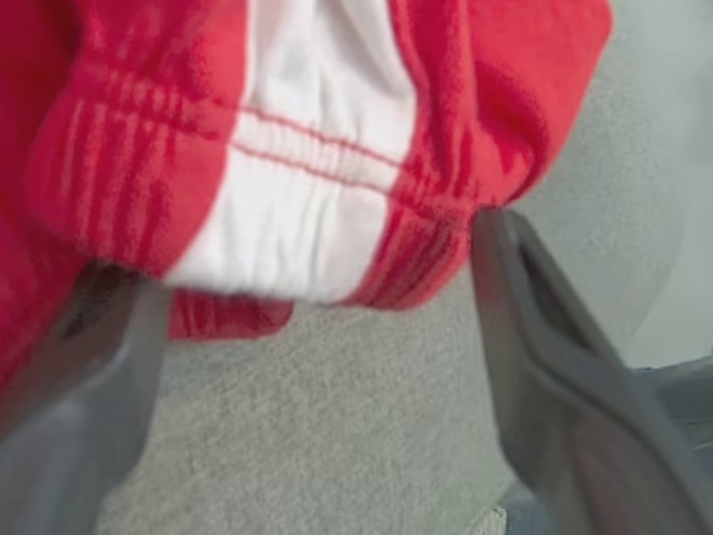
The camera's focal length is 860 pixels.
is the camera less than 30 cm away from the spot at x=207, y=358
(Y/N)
Y
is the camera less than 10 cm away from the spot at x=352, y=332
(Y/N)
N
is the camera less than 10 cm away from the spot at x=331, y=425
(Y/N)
N
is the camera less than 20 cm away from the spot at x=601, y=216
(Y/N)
N
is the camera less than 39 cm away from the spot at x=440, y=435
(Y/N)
Y
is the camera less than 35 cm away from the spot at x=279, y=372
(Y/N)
Y
